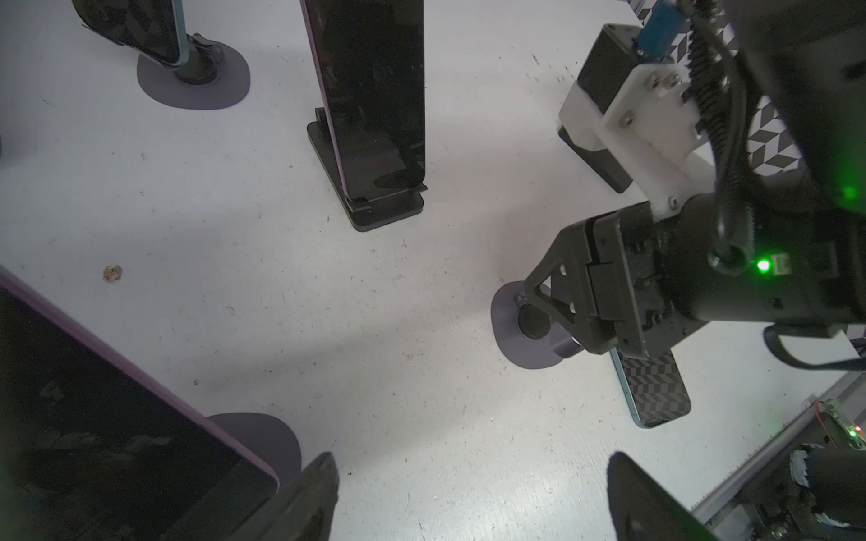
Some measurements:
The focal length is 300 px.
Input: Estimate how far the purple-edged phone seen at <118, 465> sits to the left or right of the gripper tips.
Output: 126 mm left.
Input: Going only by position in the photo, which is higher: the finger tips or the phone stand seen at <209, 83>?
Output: The phone stand seen at <209, 83>.
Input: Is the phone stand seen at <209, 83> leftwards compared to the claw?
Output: Yes.
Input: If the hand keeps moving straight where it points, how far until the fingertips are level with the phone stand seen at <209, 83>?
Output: About 270 mm.
